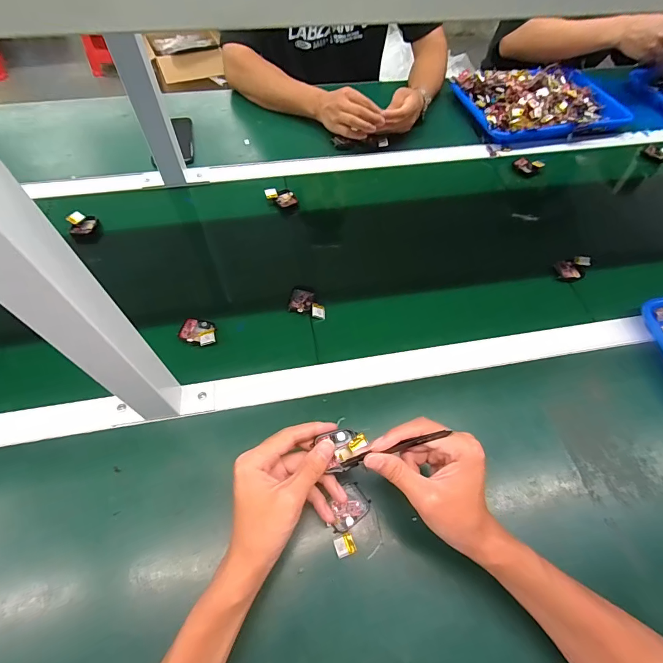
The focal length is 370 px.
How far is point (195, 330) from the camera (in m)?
0.495
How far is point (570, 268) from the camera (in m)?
0.568
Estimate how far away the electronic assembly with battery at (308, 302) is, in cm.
53.4
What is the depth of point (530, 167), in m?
0.704
